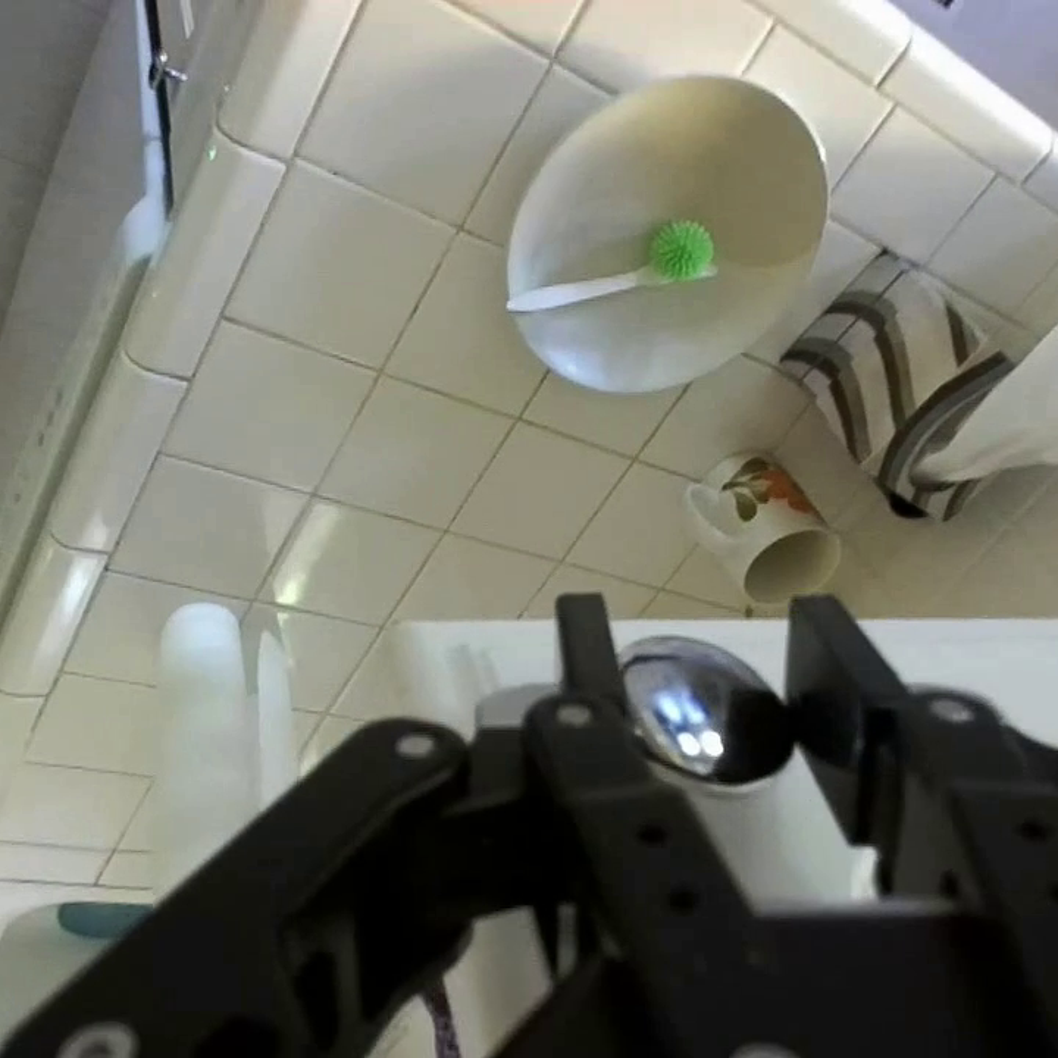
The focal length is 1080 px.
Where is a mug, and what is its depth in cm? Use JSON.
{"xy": [761, 513], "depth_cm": 81.0}
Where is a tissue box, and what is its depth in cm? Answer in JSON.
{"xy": [872, 366], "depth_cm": 73.9}
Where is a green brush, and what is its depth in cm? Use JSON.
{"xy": [681, 252], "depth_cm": 69.4}
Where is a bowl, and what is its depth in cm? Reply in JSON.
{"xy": [579, 344], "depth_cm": 72.1}
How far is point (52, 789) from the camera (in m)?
0.917
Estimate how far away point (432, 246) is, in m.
0.675
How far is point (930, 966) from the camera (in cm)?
9.0
